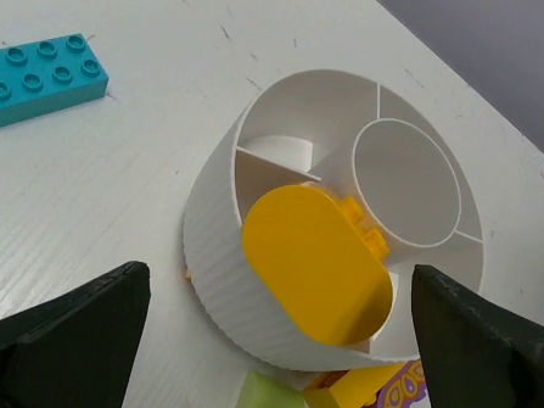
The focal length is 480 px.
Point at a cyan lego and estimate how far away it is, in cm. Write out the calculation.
Position in the image: (16, 83)
Edge pixels: (24, 44), (44, 112)
Span in the image = sqrt((44 - 24)**2 + (112 - 44)**2) = 71 px
Real span ~ 3.6 cm
Depth = focal length * real span / span in the image = 480 * 3.6 / 71 = 24.3 cm
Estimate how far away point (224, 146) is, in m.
0.212
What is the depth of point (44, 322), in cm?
9.4
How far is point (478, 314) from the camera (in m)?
0.099
